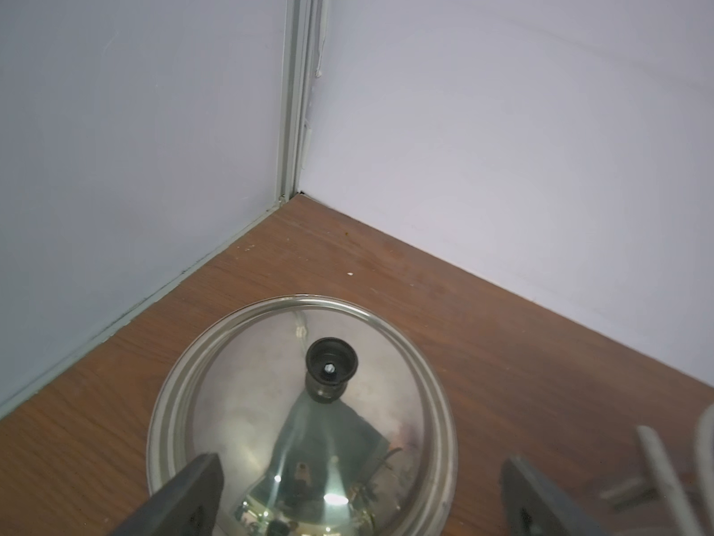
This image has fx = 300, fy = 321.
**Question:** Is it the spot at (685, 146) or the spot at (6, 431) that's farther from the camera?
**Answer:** the spot at (685, 146)

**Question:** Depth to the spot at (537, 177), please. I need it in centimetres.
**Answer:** about 44.0 cm

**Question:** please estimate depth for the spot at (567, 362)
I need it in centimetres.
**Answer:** about 43.4 cm

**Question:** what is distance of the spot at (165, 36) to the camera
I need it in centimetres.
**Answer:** about 29.2 cm

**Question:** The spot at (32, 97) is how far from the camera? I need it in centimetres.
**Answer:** about 21.6 cm

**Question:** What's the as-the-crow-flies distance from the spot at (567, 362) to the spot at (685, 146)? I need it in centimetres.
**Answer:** about 28.9 cm

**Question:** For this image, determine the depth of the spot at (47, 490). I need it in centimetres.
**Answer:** about 20.8 cm

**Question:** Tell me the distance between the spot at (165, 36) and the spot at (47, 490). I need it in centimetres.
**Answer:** about 36.5 cm

